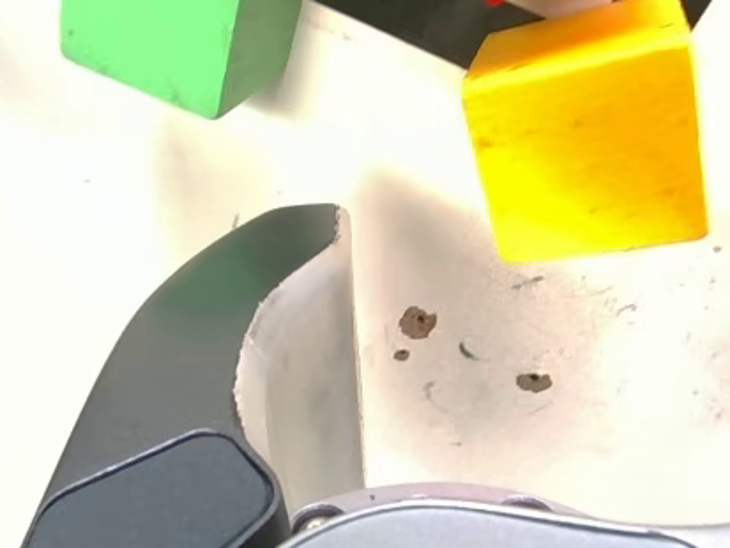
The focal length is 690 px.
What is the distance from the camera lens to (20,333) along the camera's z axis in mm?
273

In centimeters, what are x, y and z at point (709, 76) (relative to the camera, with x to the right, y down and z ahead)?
(7.6, -4.4, 15.5)

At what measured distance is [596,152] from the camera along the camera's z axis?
0.427 feet

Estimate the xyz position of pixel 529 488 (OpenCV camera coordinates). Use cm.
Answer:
(5.6, 7.4, 23.7)

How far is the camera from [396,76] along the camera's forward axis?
0.17 metres

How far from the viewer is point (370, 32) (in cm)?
17.1

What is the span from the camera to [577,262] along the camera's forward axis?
0.615 ft

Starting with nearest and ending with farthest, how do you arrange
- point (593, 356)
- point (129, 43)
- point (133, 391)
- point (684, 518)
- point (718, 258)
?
point (133, 391) < point (129, 43) < point (718, 258) < point (593, 356) < point (684, 518)

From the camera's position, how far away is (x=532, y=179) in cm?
13.6

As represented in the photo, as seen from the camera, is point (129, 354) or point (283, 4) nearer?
point (129, 354)

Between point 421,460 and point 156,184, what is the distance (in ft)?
0.43

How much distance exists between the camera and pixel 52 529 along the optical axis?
67 mm

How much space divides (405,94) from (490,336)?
0.253 ft

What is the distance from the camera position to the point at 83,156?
217 millimetres

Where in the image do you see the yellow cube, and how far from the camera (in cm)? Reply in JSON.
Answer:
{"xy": [589, 124], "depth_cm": 12.8}

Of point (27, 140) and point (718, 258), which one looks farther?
point (27, 140)

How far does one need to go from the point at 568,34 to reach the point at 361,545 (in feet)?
0.38

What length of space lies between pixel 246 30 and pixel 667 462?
0.17 m
